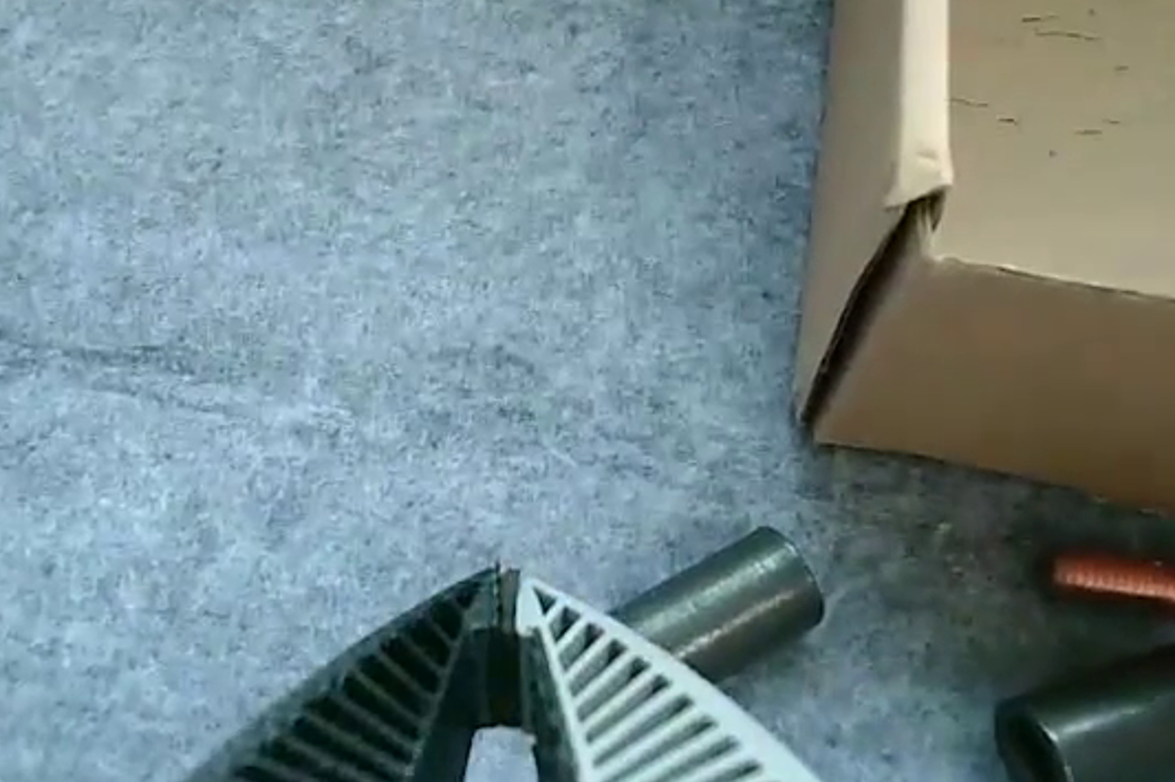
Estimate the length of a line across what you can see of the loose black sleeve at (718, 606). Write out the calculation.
Actual size: about 1.6 cm
Opposite edges: (695, 565), (750, 660)
Size in the image = sqrt((750 - 695)^2 + (660 - 565)^2) = 110 px
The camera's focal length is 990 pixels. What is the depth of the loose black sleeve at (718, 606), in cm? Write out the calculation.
Depth = focal length * actual size / size in the image = 990 * 1.6 / 110 = 14.4 cm
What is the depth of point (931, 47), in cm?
12.3
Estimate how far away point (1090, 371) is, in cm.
13.1
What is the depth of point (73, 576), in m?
0.167
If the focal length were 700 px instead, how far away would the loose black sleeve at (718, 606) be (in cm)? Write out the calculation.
Depth = focal length * actual size / size in the image = 700 * 1.6 / 110 = 10.2 cm
